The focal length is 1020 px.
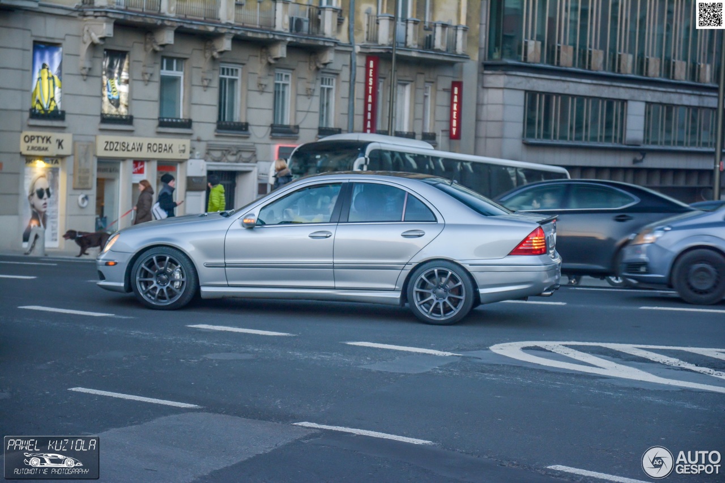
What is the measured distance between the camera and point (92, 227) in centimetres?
2850

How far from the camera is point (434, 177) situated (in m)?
11.4

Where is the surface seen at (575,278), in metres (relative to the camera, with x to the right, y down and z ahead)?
(3.45, 0.61, 16.55)

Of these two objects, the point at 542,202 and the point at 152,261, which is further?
the point at 542,202

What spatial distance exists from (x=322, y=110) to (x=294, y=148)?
6.46 feet

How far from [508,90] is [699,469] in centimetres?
3618

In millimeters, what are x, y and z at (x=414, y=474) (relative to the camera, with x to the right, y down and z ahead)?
(274, 1235, 5398)

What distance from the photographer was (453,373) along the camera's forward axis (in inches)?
311

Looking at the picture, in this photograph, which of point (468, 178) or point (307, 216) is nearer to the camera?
point (307, 216)

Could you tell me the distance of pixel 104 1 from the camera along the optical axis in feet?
91.4

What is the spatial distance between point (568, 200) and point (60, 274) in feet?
25.6

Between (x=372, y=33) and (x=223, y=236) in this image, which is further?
(x=372, y=33)

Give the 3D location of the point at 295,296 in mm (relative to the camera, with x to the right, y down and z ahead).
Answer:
(-699, 577, 10711)

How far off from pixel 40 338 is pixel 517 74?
111 feet

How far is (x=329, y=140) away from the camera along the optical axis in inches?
1053

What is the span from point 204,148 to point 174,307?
2078 centimetres

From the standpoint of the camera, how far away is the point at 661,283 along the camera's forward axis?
1298 cm

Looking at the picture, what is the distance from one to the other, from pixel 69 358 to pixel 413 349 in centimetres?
289

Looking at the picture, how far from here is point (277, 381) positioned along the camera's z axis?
298 inches

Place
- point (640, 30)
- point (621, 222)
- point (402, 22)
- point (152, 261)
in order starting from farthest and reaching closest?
point (640, 30), point (402, 22), point (621, 222), point (152, 261)

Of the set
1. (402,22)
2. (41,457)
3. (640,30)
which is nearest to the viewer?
(41,457)

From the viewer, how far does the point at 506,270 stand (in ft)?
33.4

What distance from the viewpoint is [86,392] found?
717 centimetres
